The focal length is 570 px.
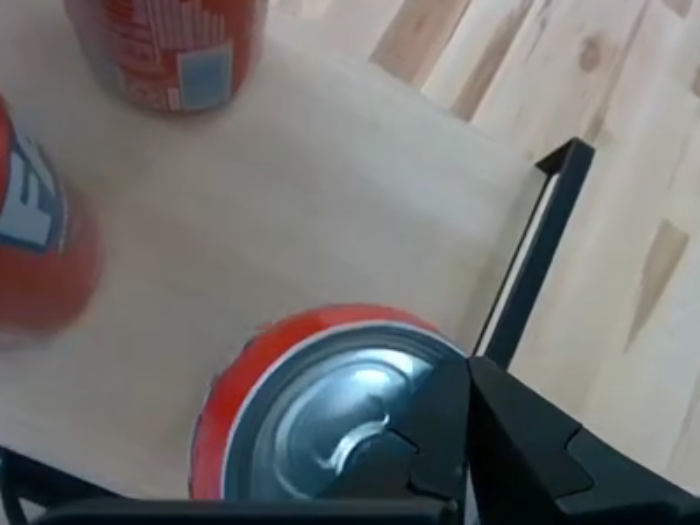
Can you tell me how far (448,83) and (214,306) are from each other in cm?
28.5

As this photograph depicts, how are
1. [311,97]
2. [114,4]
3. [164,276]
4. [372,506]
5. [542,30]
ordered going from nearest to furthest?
[372,506] < [114,4] < [164,276] < [311,97] < [542,30]

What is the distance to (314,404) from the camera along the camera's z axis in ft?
0.354

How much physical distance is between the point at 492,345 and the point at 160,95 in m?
0.147

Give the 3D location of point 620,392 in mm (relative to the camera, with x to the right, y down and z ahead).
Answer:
(209, 100, 413)

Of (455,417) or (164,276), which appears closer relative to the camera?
(455,417)

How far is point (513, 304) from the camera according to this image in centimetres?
20.9

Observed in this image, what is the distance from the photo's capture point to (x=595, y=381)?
411 millimetres

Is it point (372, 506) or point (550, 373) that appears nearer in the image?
point (372, 506)

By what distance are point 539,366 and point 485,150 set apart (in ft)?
0.688

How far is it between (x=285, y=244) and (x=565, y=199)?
0.376 feet

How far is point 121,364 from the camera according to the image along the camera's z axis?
0.211 metres

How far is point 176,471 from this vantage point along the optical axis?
0.208m

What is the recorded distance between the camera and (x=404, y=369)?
4.29 inches

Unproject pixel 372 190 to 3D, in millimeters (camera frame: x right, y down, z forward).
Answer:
(10, -30, 242)

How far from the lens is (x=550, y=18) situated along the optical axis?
45.9 cm

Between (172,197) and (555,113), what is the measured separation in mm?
333

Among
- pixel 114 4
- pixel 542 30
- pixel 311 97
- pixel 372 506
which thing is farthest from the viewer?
pixel 542 30

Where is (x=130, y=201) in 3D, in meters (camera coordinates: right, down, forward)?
(-0.080, -0.022, 0.221)

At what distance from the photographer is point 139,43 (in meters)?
0.176

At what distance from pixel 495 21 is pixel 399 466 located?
0.453 metres

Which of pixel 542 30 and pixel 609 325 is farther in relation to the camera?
pixel 542 30

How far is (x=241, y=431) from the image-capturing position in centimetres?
10.8
